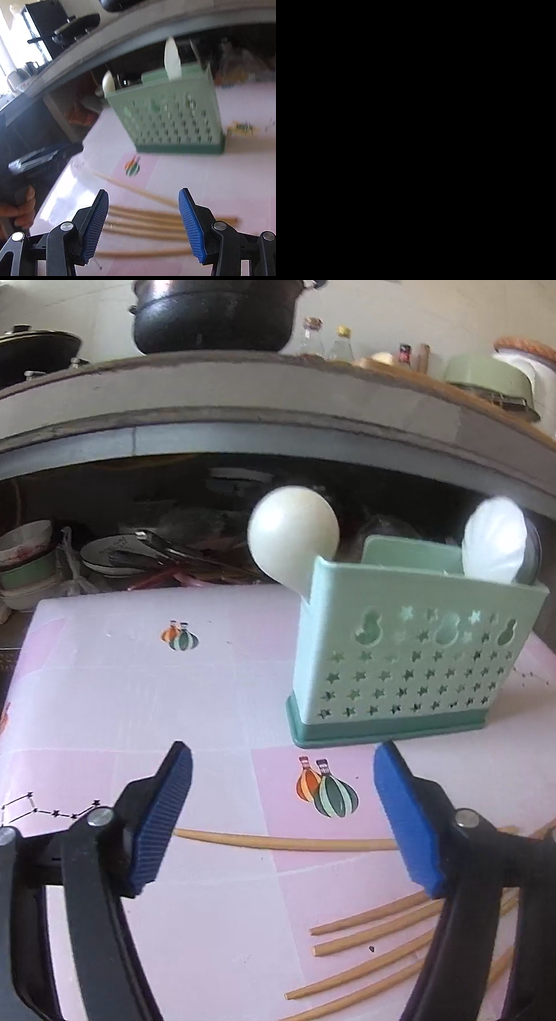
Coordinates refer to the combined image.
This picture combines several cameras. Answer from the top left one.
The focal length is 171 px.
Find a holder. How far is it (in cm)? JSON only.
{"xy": [167, 119], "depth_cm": 26.2}
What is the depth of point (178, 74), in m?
0.208
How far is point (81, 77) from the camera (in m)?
1.033
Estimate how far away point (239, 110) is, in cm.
33.6
